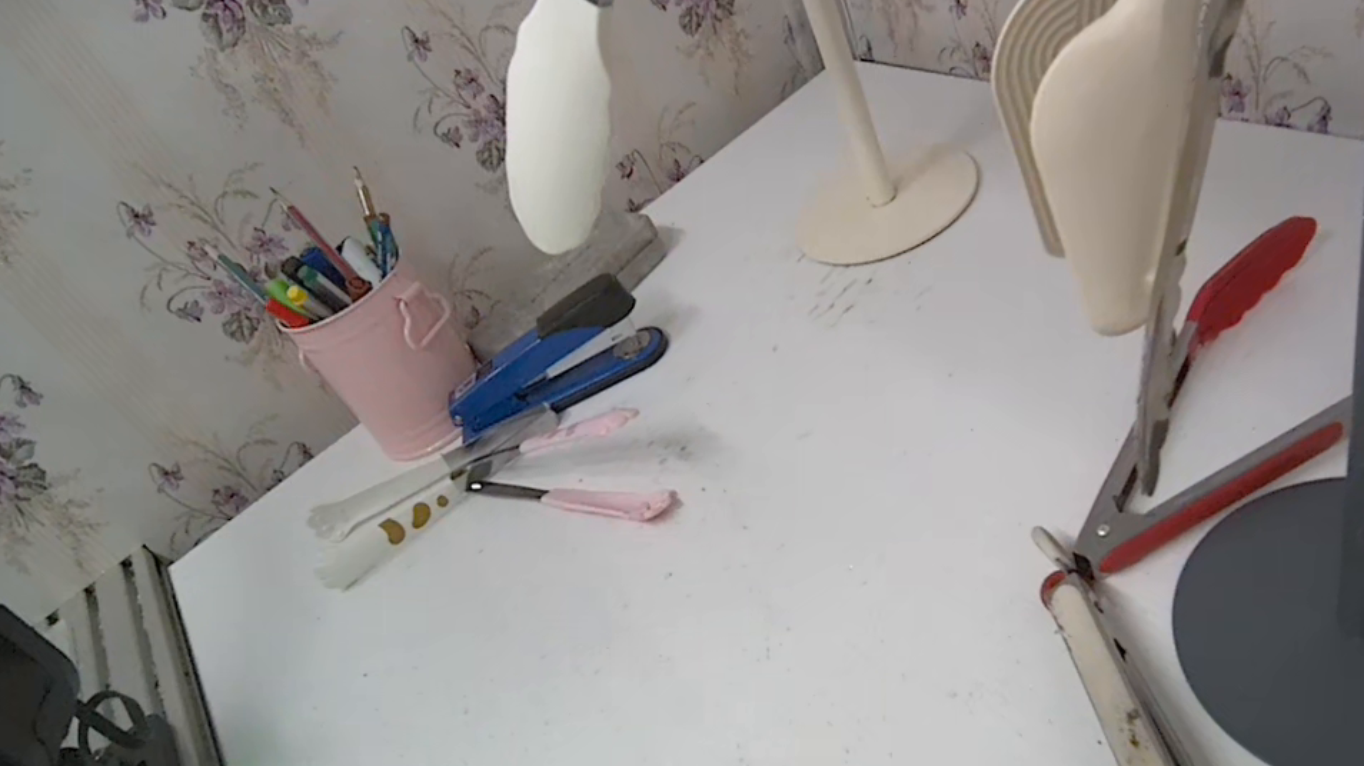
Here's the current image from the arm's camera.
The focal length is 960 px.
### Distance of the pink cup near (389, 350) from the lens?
~64.4 cm

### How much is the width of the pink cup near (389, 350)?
~9.2 cm

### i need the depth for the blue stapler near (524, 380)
~66.4 cm

